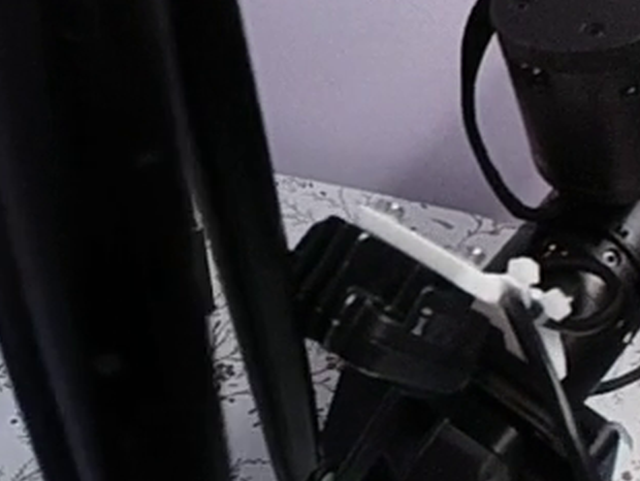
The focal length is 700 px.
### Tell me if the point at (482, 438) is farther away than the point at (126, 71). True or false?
True

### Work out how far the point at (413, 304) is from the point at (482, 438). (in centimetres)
7.0

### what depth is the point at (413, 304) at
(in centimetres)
13.7

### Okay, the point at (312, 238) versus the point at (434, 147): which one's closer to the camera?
point at (312, 238)

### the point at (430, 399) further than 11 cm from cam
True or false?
True

